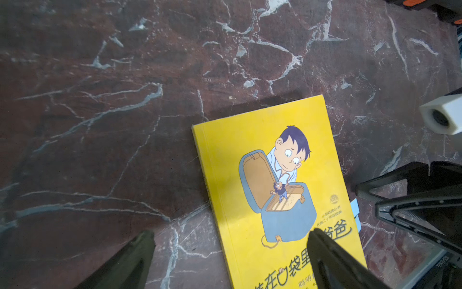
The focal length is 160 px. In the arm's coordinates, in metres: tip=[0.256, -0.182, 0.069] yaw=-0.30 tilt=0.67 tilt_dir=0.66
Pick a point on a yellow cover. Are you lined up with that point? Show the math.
Yellow cover: pixel (267, 258)
Spot straight below the gripper: (204, 207)
Error right in the picture ≈ 0.056 m
Error up in the picture ≈ -0.048 m
Picture right, in the arm's axes = (cos(yaw), sin(yaw)) = (cos(-0.30), sin(-0.30)) = (0.955, -0.296)
Picture up, in the arm's axes = (-sin(yaw), cos(yaw)) = (0.296, 0.955)
Move = error right × picture right + error up × picture up = 0.056 × (0.955, -0.296) + (-0.048) × (0.296, 0.955) = (0.039, -0.062) m
Goal = tip + move = (0.256, -0.182) + (0.039, -0.062) = (0.295, -0.244) m
Distance to move = √(0.039² + (-0.062)²) = 0.073 m
Lined up (within 0.02 m)? 0.073 ≥ 0.02, so no
